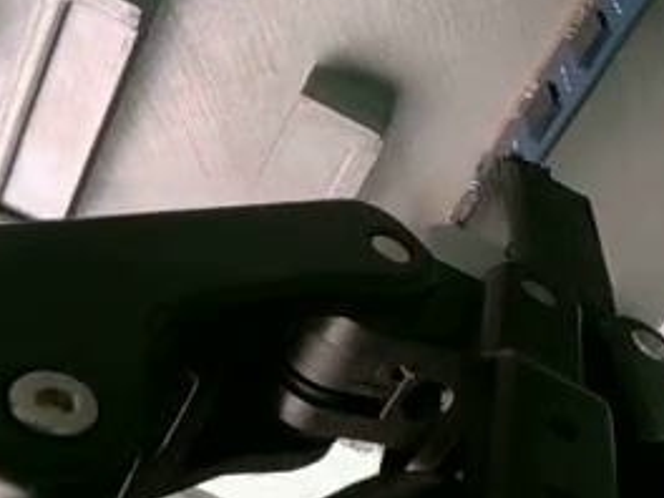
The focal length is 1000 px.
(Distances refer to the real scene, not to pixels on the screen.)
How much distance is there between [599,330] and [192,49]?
0.102 metres

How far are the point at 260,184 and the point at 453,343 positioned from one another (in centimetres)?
8.6

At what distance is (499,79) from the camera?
7.35 inches

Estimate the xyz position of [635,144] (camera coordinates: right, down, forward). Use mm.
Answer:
(59, -20, 189)

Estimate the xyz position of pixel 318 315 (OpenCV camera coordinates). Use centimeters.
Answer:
(-0.1, 0.7, 10.9)

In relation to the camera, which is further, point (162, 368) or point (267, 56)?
point (267, 56)

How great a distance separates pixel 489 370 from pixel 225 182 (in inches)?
4.46

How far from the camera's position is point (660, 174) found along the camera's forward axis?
191 millimetres

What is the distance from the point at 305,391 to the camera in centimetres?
11.3

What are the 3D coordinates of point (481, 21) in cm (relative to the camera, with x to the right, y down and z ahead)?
(2.8, -4.1, 18.2)

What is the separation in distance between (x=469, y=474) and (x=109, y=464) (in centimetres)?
3.2

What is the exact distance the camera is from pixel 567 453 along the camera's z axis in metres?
0.091

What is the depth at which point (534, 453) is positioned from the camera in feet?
0.291

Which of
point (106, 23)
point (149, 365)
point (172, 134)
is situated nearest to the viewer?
point (149, 365)

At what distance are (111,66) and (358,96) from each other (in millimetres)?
44

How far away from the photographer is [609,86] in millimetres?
184

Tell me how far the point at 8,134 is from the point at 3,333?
0.118 metres

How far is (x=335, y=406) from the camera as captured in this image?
0.372 feet

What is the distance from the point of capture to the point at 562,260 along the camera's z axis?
138mm

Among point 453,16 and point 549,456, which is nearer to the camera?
point 549,456

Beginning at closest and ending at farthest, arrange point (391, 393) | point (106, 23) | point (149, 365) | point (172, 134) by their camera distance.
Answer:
point (149, 365) → point (391, 393) → point (106, 23) → point (172, 134)

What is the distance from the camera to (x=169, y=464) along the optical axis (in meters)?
0.104

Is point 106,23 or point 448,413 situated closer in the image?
point 448,413
